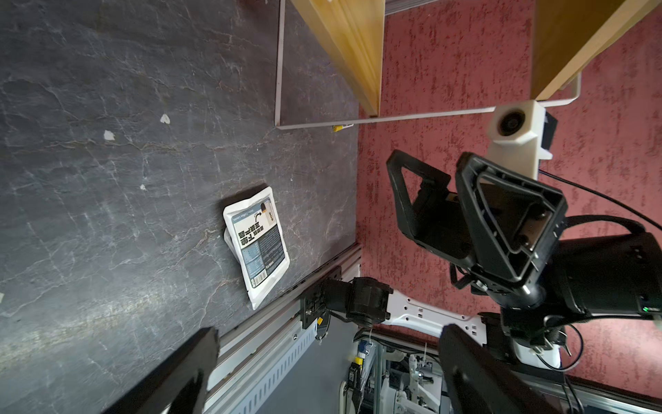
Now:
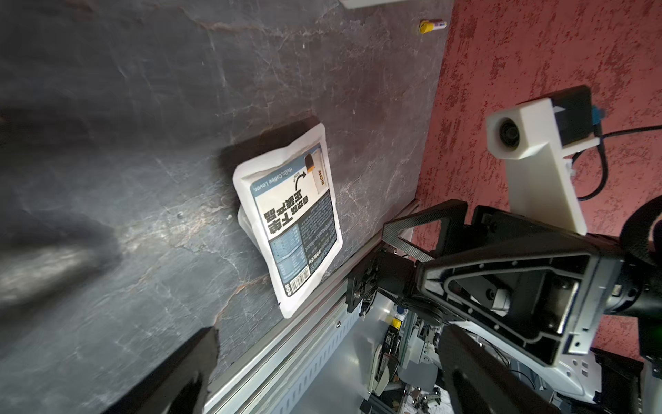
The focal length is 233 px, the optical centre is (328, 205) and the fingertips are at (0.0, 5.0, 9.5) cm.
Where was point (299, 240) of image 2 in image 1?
[259, 251]
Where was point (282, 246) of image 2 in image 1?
[248, 254]
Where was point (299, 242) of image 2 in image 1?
[258, 253]
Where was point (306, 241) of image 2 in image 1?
[263, 253]
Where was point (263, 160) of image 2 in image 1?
[238, 205]
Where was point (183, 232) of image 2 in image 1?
[196, 242]
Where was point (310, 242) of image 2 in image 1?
[266, 254]
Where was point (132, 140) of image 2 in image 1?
[181, 196]
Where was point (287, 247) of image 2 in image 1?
[251, 254]
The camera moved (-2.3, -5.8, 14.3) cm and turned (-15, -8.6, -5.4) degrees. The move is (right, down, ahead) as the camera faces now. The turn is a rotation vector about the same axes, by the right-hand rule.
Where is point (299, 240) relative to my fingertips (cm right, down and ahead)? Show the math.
Match in image 1: (259, 251)
Lens distortion: small
Corrected for the turn = (259, 251) rotated by (15, 8.6, 5.4) degrees = (295, 184)
Disparity in y = 184 − 240 = -56 px
Pixels from centre = 184 − 205 = -21 px
Depth = (focal length × move down − pixels from centre × move ahead) ÷ disparity = (233 × (-5.8) − (-21) × 14.3) ÷ (-56) = (-1351.4 − (-300.3)) ÷ (-56) = -1051.1 ÷ (-56) = 18.8 cm
Right of the camera = (x − centre x) × depth ÷ focal length = (299 − 328) × 18.8 ÷ 233 = -2.3 cm
Down from the camera = (y − centre y) × depth ÷ focal length = (240 − 205) × 18.8 ÷ 233 = 2.8 cm
Offset = (right, down, depth) − fingertips = (-2.3, 2.8, 18.8) − (0.0, 5.0, 9.5) = (-2.3, -2.2, 9.3) cm
Between the fingers? no
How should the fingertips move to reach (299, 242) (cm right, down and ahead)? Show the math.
Match in image 1: (258, 253)
Lens distortion: small
Corrected for the turn = (258, 253) rotated by (15, 8.6, 5.4) degrees = (294, 186)
Disparity in y = 186 − 242 = -56 px
Pixels from centre = 186 − 205 = -19 px
Depth = (focal length × move down − pixels from centre × move ahead) ÷ disparity = (233 × (-5.8) − (-19) × 14.3) ÷ (-56) = (-1351.4 − (-271.7)) ÷ (-56) = -1079.7 ÷ (-56) = 19.3 cm
Right of the camera ≈ -2.4 cm
Down from the camera ≈ 2.9 cm
Offset = (right, down, depth) − fingertips = (-2.4, 2.9, 19.3) − (0.0, 5.0, 9.5) = (-2.4, -2.1, 9.8) cm
Between the fingers? no
